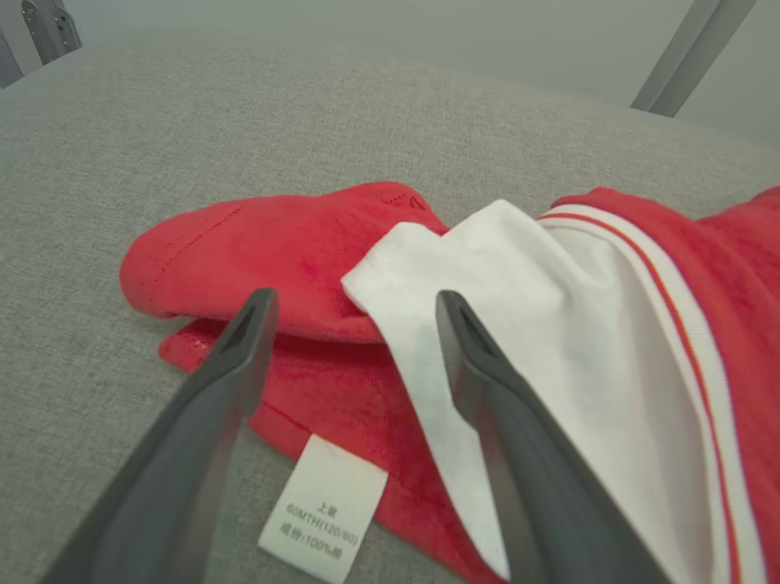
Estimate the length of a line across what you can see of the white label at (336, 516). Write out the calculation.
Physical size ≈ 2.7 cm
Opposite edges: (284, 490), (366, 531)
Size in pixels = √((366 - 284)² + (531 - 490)²) = 92 px
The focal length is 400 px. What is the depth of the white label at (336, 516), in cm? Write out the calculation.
Depth = focal length × physical size / size in pixels = 400 × 2.7 / 92 = 11.7 cm
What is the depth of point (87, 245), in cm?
17.4
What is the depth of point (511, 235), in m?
0.142
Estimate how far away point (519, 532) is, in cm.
6.0
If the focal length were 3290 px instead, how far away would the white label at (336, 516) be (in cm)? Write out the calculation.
Depth = focal length × physical size / size in pixels = 3290 × 2.7 / 92 = 96.6 cm
